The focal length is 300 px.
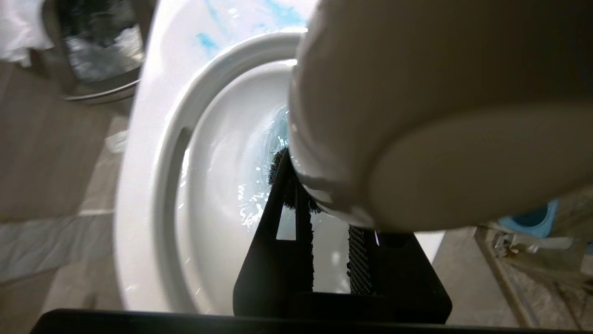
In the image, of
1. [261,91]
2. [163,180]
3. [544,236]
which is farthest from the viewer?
[544,236]

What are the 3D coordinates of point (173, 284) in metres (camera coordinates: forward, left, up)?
(0.340, 0.142, -0.137)

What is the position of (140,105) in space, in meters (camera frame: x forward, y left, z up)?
(0.334, 0.176, 0.066)

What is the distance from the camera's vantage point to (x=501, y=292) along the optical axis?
0.694m

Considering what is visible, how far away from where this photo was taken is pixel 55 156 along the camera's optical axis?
0.636 meters

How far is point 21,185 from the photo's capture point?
0.582 m

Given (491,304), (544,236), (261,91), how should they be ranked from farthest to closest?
(491,304), (544,236), (261,91)

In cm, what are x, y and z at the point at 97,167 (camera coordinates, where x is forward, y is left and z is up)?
(76.3, 51.3, -0.7)

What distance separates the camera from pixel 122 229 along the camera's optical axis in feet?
1.067

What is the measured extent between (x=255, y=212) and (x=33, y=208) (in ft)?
1.680

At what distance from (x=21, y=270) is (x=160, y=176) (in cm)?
39.5

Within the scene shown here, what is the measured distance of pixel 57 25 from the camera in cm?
46.8

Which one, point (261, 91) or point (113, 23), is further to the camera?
point (113, 23)

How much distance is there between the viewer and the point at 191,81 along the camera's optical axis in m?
0.333

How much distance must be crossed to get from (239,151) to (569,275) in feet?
1.923

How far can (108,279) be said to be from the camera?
736 mm

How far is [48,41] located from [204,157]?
0.295m

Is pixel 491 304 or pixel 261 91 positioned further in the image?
pixel 491 304

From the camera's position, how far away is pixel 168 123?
332 mm

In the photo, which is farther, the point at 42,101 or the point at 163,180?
the point at 42,101

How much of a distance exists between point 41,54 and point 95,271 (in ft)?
1.708

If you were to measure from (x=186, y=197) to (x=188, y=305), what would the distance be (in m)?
0.132

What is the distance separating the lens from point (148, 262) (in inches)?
12.69
